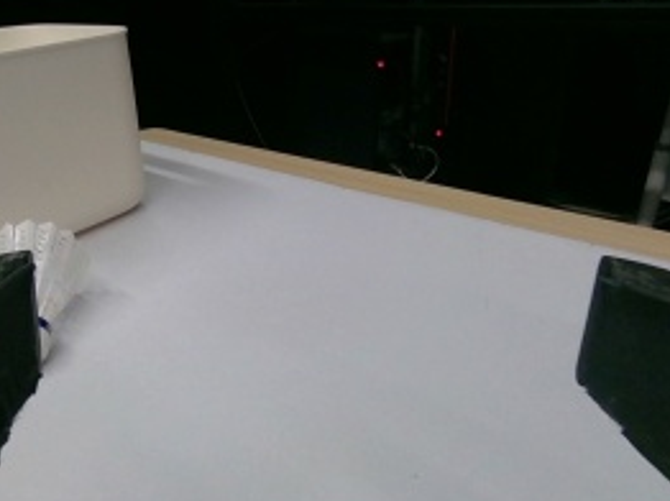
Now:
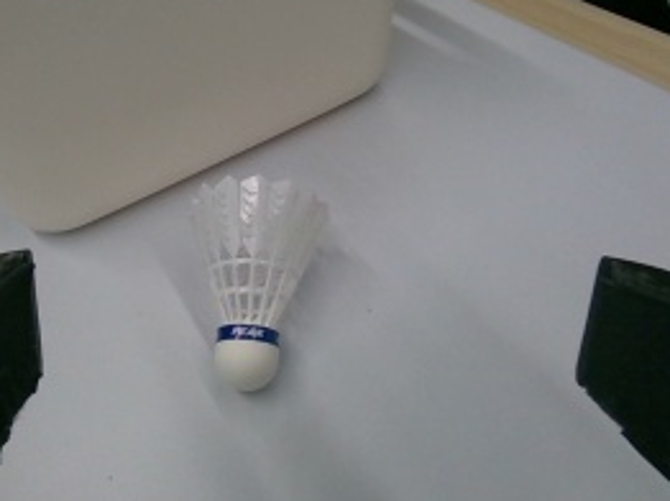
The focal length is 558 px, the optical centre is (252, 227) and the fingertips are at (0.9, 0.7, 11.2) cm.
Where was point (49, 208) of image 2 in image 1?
out of view
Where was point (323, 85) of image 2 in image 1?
[94, 198]
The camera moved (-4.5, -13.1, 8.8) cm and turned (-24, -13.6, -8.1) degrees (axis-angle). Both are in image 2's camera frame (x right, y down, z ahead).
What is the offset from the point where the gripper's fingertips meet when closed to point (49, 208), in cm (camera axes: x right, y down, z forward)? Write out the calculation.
Same point in image 1: out of view, so can't triangulate
Depth ≈ 27.1 cm
Right of the camera = (x - centre x) * depth / focal length = (49 - 252) * 27.1 / 558 = -9.9 cm
Down from the camera = (y - centre y) * depth / focal length = (208 - 227) * 27.1 / 558 = -0.9 cm
Offset = (right, down, depth) - fingertips = (-9.9, -0.9, 27.1) - (0.9, 0.7, 11.2) = (-10.8, -1.6, 15.9) cm
Between the fingers? no
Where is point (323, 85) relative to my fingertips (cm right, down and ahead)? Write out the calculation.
Same point in image 1: (94, 198)
Lens distortion: small
Corrected for the turn = (94, 198) rotated by (24, 13.6, 8.1) degrees = (245, -66)
Disparity in y = -66 - 85 = -151 px
Pixels from centre = -66 - 227 = -293 px
Depth = (focal length * move down - pixels from centre * move ahead) / disparity = (558 * (-13.1) - (-293) * 8.8) / (-151) = (-7309.8 - (-2578.4)) / (-151) = -4731.4 / (-151) = 31.3 cm
Right of the camera = (x - centre x) * depth / focal length = (323 - 252) * 31.3 / 558 = 4.0 cm
Down from the camera = (y - centre y) * depth / focal length = (85 - 227) * 31.3 / 558 = -8.0 cm
Offset = (right, down, depth) - fingertips = (4.0, -8.0, 31.3) - (0.9, 0.7, 11.2) = (3.1, -8.7, 20.1) cm
Between the fingers? no
